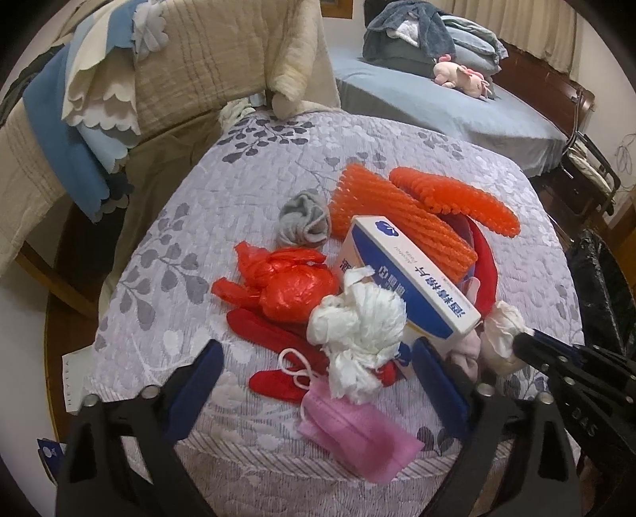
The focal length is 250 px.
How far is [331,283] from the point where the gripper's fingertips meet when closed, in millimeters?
41

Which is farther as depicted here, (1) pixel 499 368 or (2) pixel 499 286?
(2) pixel 499 286

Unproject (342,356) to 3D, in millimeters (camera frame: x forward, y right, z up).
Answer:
(129, 14, -47)

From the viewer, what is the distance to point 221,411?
14.6 centimetres

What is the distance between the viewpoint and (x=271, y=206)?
0.249m

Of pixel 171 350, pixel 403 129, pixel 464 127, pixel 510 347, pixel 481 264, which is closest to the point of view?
pixel 510 347

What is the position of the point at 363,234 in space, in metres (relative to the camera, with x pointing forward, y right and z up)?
(0.156, 0.030, 0.024)

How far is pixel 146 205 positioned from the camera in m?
0.954

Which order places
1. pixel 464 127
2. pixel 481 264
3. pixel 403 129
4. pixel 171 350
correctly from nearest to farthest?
pixel 171 350 < pixel 481 264 < pixel 403 129 < pixel 464 127

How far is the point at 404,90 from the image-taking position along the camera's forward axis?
621 mm

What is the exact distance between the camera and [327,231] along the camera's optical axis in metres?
0.194

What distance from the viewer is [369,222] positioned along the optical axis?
0.161 m

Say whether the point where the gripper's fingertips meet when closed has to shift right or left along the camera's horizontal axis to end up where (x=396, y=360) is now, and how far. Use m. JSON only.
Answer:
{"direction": "right", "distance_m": 0.051}

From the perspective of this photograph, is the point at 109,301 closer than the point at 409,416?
No

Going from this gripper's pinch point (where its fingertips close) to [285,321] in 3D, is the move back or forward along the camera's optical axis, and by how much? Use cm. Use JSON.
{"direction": "forward", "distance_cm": 2.5}

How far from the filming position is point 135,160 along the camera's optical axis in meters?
1.221

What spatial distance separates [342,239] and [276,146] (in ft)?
0.625

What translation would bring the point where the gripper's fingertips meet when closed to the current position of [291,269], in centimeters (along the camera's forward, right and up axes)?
(3.0, -1.7, 3.6)

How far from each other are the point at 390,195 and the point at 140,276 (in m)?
0.245

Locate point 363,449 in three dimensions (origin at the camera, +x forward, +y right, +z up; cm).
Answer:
(11.4, 2.7, -10.6)

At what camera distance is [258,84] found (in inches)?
14.59

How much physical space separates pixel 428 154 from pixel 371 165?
112 millimetres

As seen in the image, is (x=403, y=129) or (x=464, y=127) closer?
(x=403, y=129)

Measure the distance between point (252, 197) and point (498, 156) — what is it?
46.2 centimetres

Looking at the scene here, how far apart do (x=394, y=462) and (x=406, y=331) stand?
0.088 m

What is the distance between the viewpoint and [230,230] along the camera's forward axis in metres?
0.231

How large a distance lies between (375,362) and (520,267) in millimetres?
232
